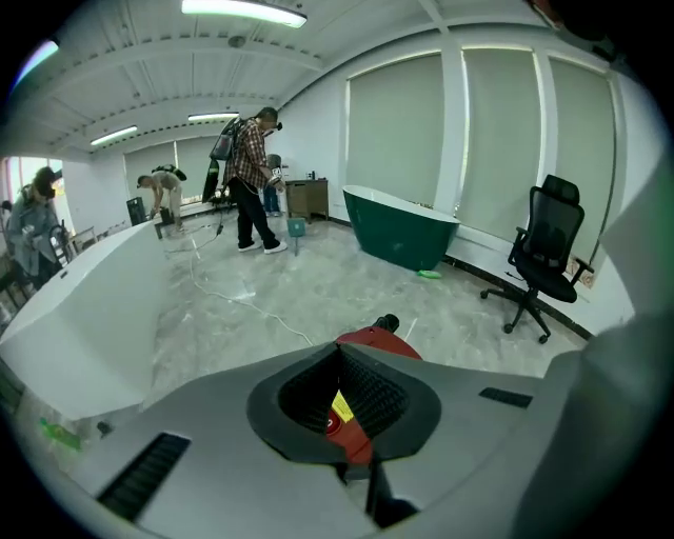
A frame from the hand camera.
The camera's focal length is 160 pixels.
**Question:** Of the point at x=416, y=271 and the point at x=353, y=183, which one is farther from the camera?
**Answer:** The point at x=353, y=183

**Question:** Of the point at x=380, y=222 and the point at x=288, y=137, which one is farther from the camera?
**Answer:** The point at x=288, y=137

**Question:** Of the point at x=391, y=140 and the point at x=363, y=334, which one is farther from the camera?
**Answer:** The point at x=391, y=140

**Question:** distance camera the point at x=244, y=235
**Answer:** 5.5 feet

